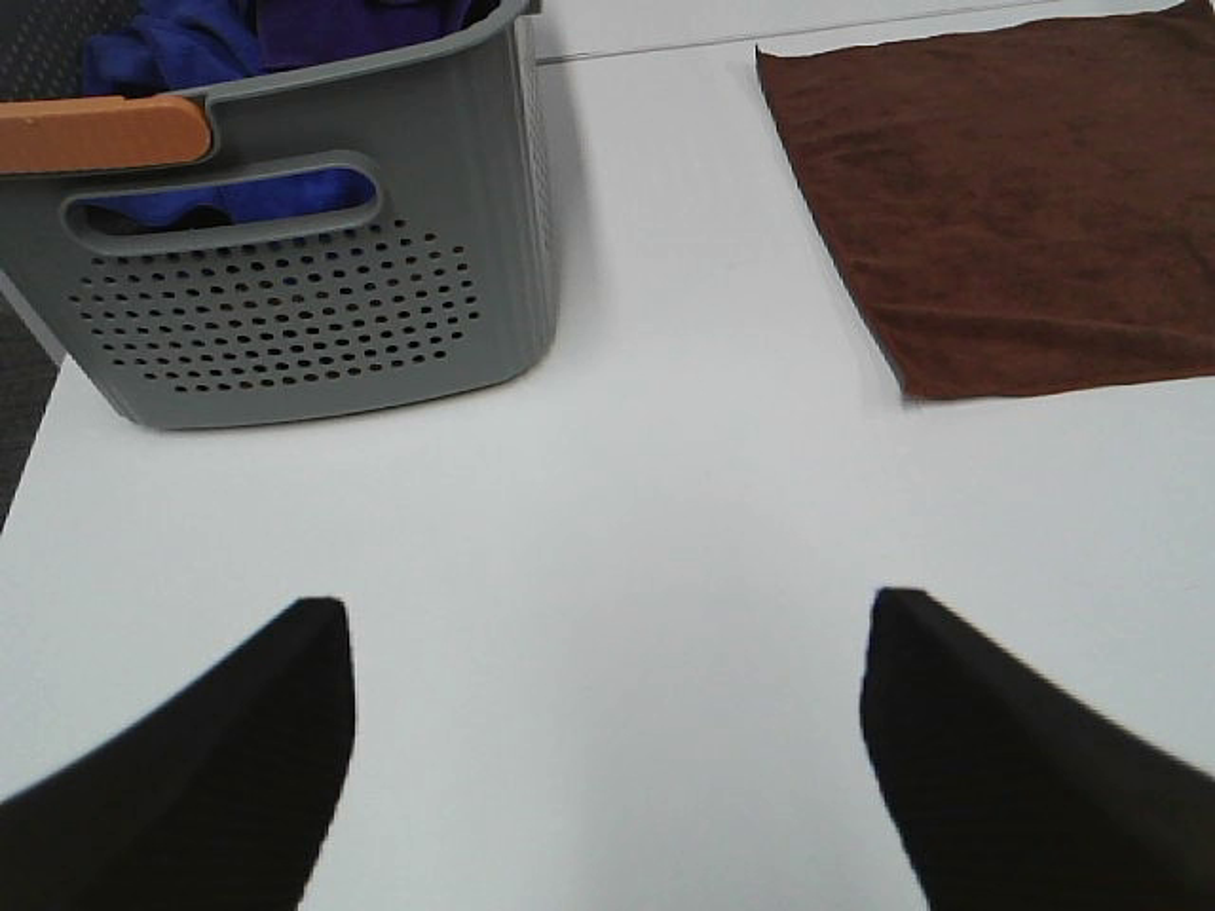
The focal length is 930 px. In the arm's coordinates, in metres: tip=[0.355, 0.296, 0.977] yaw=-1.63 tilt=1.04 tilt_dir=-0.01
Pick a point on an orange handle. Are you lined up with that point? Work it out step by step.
Orange handle: pixel (105, 133)
Where the gripper would land if lowered straight down: below the picture
Gap right in the picture ≈ -0.174 m
Gap up in the picture ≈ 0.225 m
Picture right, in the arm's axes = (cos(yaw), sin(yaw)) = (cos(-1.63), sin(-1.63)) = (-0.059, -0.998)
Picture up, in the arm's axes = (-sin(yaw), cos(yaw)) = (0.998, -0.059)
Move = gap right × picture right + gap up × picture up = -0.174 × (-0.059, -0.998) + 0.225 × (0.998, -0.059) = (0.235, 0.160) m
New position = tip + move = (0.355, 0.296) + (0.235, 0.160) = (0.590, 0.456) m
Length of the move = √(0.235² + 0.160²) = 0.284 m
Lined up (within 0.02 m)? 0.284 ≥ 0.02, so no
